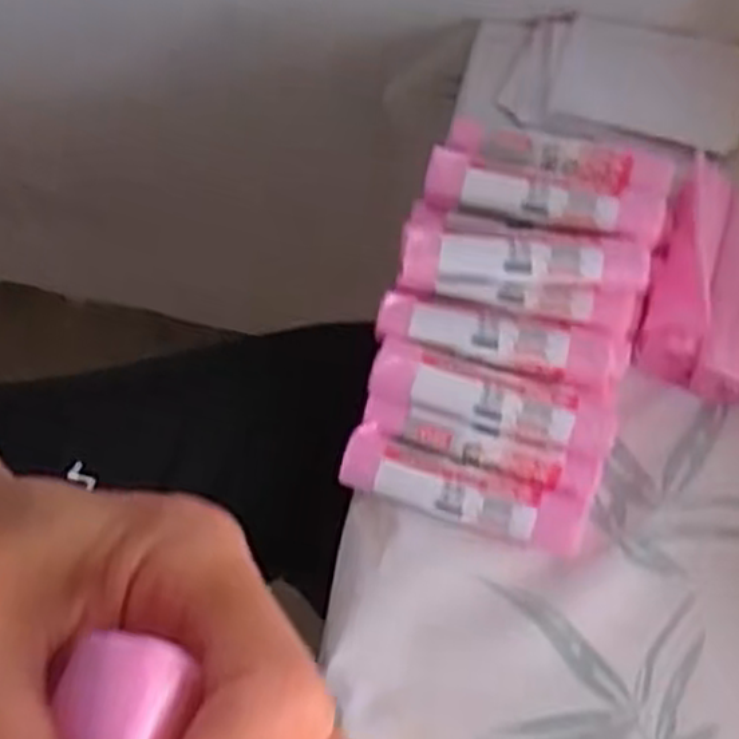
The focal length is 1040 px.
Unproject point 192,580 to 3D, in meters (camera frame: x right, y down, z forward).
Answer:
(-0.031, 0.037, 0.183)

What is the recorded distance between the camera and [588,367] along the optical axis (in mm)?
525

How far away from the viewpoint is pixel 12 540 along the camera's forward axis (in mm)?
189

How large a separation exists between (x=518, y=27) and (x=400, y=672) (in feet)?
1.306

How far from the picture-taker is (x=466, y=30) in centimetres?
65.5

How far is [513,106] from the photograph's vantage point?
628mm

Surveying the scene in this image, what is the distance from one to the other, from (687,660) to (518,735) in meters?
0.086

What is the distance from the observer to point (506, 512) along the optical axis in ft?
1.655

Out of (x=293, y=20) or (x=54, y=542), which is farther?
(x=293, y=20)

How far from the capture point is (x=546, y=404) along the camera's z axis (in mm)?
504

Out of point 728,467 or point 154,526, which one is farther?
point 728,467

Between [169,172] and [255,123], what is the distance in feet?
0.383

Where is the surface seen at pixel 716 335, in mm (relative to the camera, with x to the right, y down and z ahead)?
(173, -17, 527)

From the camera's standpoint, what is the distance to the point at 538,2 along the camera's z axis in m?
0.640

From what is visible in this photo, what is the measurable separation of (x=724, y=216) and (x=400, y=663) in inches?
11.40

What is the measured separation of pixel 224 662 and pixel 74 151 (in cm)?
81.7

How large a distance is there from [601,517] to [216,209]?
1.699 ft

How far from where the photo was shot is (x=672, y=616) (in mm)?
498

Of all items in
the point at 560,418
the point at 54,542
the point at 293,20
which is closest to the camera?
the point at 54,542

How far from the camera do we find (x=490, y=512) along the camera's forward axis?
50.6 cm

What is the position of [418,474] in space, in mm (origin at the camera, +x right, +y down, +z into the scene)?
(23, 51, 506)

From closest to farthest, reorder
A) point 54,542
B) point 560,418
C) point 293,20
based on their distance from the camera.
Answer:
point 54,542 → point 560,418 → point 293,20

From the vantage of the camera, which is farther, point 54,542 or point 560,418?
point 560,418
